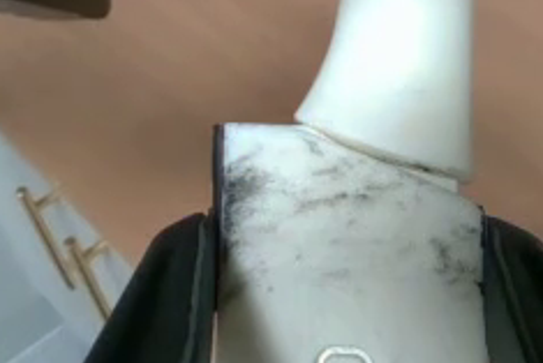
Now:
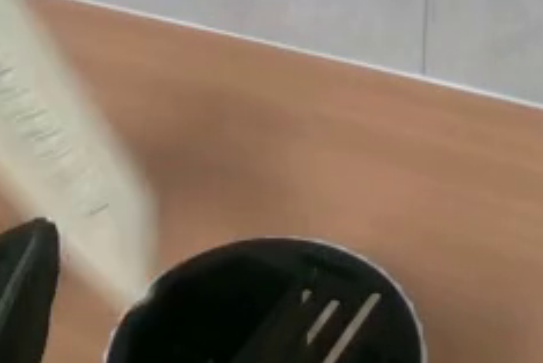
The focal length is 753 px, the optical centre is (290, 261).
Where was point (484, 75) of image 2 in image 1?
out of view
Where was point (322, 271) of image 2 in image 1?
out of view
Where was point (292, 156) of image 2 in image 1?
out of view
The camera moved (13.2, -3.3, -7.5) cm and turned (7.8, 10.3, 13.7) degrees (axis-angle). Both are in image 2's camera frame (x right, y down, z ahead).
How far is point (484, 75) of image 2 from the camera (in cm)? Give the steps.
Same point in image 1: out of view, so can't triangulate
Estimated depth ≈ 75.9 cm
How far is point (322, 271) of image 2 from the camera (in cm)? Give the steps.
Same point in image 1: out of view, so can't triangulate
Estimated depth ≈ 37.1 cm
